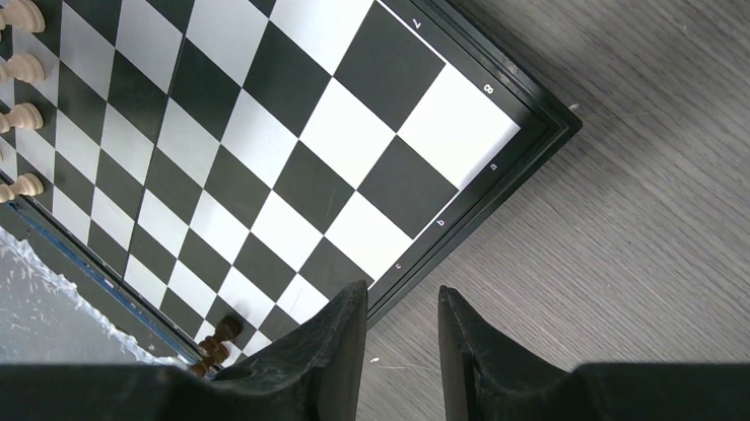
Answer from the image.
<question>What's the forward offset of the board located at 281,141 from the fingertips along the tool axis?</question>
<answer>0.088 m</answer>
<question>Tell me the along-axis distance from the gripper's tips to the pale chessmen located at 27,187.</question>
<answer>0.146 m</answer>
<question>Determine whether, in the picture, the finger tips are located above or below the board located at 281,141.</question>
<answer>Below</answer>
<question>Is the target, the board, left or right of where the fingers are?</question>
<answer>Left</answer>
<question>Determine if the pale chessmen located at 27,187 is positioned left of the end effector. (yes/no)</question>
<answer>Yes</answer>
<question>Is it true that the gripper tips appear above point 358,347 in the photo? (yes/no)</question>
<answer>Yes</answer>
